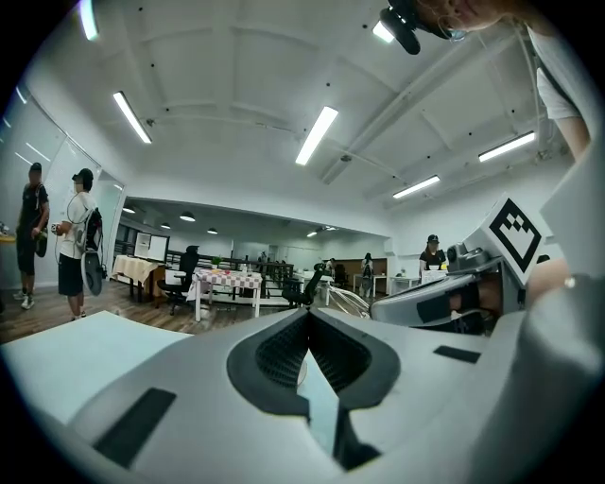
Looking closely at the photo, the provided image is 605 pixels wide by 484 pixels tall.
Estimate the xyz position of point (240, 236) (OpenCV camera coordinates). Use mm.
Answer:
(-2259, -104, 4818)

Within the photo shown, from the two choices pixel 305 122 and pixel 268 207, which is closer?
pixel 305 122

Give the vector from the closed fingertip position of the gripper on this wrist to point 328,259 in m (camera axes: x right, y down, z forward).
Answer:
(0.882, 0.672, 5.030)

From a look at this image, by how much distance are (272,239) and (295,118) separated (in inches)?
147.33

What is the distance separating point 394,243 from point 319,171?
11.285 feet

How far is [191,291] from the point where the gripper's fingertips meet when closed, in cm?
227.4

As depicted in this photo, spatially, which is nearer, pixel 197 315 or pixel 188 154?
pixel 197 315

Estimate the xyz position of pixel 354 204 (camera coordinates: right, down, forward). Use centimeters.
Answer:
(151.5, -106.9, 413.9)

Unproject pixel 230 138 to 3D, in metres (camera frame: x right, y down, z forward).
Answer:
(-1.685, -2.312, 2.633)

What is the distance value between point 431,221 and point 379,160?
7.905ft

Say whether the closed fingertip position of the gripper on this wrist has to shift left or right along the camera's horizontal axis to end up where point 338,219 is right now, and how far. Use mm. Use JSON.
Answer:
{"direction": "right", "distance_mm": 956}

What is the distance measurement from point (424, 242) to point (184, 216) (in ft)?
24.223

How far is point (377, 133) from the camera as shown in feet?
6.875

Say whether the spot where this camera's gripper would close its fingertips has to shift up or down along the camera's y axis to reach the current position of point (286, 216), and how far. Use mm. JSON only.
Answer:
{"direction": "up", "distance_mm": 626}

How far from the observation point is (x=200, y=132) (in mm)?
2354

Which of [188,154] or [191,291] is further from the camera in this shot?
[188,154]

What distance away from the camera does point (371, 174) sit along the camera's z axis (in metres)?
3.381

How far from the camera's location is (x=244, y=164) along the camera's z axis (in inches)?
123.08

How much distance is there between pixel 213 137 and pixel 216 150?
1.241 feet

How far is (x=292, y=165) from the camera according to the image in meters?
3.522

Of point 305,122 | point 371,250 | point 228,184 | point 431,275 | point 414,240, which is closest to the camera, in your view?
point 431,275

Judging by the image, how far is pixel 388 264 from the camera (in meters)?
4.626

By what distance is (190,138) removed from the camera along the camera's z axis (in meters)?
2.446

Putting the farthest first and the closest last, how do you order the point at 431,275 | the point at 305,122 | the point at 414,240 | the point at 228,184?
the point at 414,240 > the point at 228,184 > the point at 305,122 > the point at 431,275

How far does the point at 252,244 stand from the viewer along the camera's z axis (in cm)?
493.4

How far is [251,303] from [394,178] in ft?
15.393

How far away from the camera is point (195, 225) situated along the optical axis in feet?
14.587
